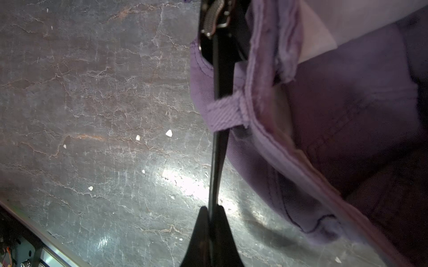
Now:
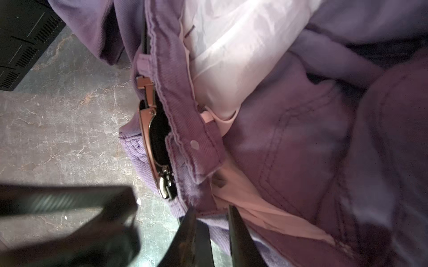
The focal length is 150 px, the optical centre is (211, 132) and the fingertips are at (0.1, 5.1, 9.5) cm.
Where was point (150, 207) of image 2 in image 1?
[182, 140]
